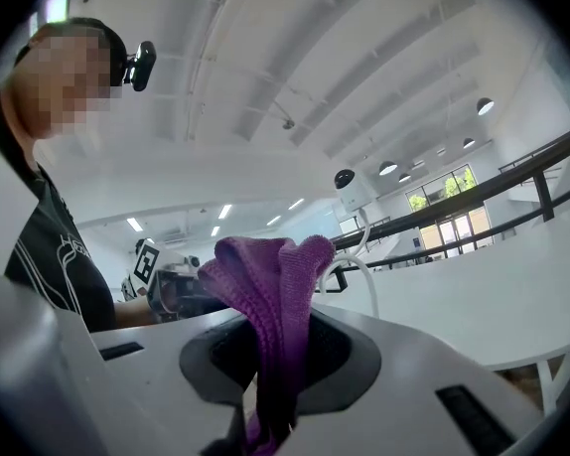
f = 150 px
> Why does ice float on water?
Ice floats because it is less dense than liquid water.
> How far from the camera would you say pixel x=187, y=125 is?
Its depth is about 2.05 m.
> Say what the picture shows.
A gripper holds a purple cloth in a large white room, with a person in a dark top at the left.
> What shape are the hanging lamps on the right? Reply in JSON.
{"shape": "dome"}
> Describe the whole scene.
A purple cloth is held by a dark gripper in the foreground, seen through a wide-angle lens. A person in a dark top, with a device strapped to their head and their face blurred out, is at the left. Behind is a bright white hall with a high ceiling, hanging lamps, a dark railing and tall windows.
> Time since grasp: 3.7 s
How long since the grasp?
3.7 seconds
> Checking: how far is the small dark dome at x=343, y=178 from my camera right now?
The depth is 0.40 m.
